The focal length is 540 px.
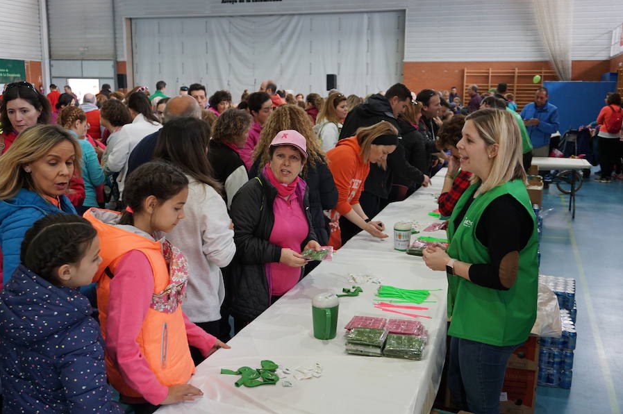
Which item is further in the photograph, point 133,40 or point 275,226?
point 133,40

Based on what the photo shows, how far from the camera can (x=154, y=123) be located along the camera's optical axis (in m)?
4.50

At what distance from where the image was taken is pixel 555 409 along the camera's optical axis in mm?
3022

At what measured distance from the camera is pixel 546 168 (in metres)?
7.62

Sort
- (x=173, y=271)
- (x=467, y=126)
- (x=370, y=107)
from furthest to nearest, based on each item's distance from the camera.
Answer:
1. (x=370, y=107)
2. (x=467, y=126)
3. (x=173, y=271)

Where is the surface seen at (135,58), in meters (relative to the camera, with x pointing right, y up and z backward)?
(-5.87, 4.98, -17.92)

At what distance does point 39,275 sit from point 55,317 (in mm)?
119

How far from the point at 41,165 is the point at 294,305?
115 centimetres

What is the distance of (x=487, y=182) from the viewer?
1.89m

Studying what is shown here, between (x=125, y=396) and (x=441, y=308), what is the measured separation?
1322 millimetres

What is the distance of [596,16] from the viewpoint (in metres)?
14.1

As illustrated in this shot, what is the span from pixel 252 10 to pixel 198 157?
15.5 m

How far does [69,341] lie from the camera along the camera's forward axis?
1.32 metres

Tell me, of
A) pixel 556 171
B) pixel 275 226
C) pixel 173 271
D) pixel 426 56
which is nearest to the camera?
pixel 173 271

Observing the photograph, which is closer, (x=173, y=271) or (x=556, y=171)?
(x=173, y=271)

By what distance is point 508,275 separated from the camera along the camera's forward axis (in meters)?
1.84

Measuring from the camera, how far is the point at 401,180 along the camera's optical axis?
192 inches

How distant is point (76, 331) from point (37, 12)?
20.0 metres

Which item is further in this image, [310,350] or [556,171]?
[556,171]

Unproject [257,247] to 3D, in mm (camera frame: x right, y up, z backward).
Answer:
(-250, -187, -2471)

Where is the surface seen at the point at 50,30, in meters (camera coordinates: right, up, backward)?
(-8.96, 6.04, -18.38)

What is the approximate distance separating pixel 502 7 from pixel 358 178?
43.0 feet

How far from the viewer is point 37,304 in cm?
132
